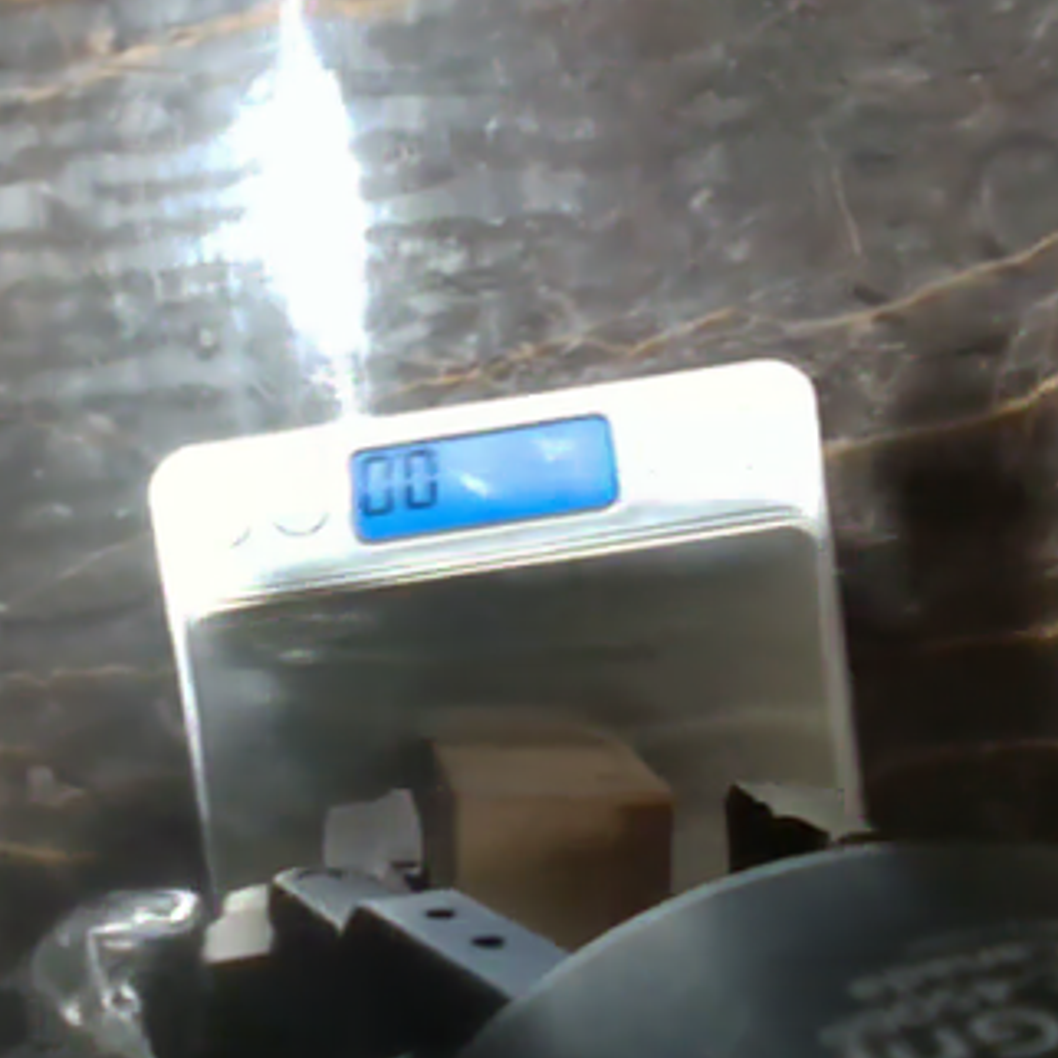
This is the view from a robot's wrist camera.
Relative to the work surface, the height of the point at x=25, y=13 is 0.0 centimeters.
